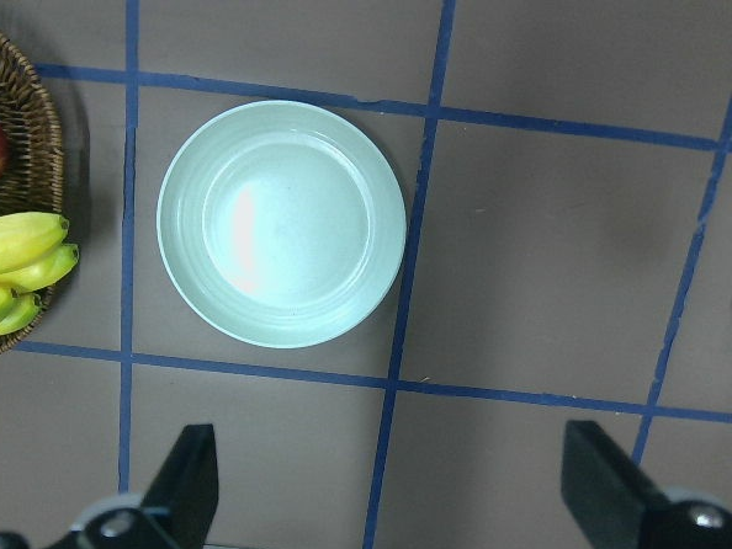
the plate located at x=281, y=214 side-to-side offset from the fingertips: left: 7 centimetres
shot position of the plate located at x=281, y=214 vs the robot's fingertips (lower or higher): higher
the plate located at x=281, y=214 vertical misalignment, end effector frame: up: 4 centimetres
